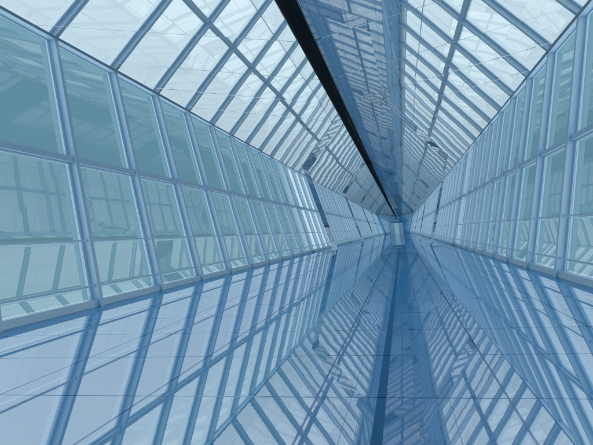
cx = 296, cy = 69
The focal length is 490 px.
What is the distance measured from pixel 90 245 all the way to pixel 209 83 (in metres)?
4.15

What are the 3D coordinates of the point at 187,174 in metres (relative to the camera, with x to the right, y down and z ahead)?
(-7.47, 7.19, 33.56)

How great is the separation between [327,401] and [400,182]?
31294 mm

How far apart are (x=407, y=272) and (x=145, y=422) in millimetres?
8814

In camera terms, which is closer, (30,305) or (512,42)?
(512,42)

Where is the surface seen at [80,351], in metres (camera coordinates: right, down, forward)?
(-1.85, 2.42, 4.22)

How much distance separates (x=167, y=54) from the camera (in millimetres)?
8889

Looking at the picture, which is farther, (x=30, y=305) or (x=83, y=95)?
(x=83, y=95)

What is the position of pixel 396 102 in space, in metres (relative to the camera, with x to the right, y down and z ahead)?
(2.46, 0.81, 12.00)

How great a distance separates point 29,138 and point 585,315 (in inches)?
1884

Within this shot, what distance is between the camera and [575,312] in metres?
4.81

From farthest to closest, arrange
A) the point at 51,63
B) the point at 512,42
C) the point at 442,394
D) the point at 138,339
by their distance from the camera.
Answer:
1. the point at 512,42
2. the point at 51,63
3. the point at 138,339
4. the point at 442,394

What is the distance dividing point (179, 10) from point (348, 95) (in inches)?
188

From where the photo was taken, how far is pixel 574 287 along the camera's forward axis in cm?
660

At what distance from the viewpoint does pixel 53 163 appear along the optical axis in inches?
1650

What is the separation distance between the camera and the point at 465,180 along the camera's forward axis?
23622mm

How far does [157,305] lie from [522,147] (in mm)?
9474

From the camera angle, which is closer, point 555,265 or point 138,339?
point 138,339

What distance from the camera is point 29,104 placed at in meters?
45.7

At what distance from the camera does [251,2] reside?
610 cm

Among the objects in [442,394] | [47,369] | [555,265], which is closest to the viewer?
[442,394]

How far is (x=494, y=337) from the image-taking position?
3930 mm

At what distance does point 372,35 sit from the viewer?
7.57 m
